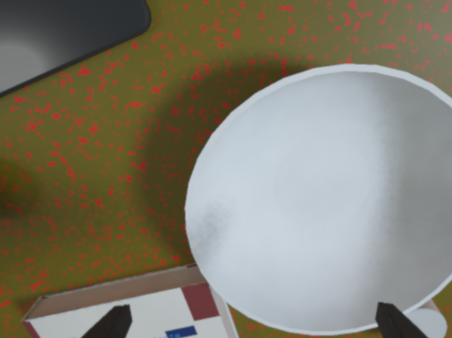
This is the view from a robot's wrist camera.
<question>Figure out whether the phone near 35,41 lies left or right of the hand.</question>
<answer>left</answer>
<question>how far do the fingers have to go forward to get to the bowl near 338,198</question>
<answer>about 10.2 cm</answer>
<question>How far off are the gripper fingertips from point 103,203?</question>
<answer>about 14.6 cm</answer>
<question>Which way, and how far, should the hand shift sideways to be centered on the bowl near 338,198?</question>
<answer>right 5.6 cm</answer>
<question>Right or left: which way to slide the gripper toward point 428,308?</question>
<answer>right</answer>
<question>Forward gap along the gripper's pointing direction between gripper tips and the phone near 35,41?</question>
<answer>about 9.6 cm</answer>
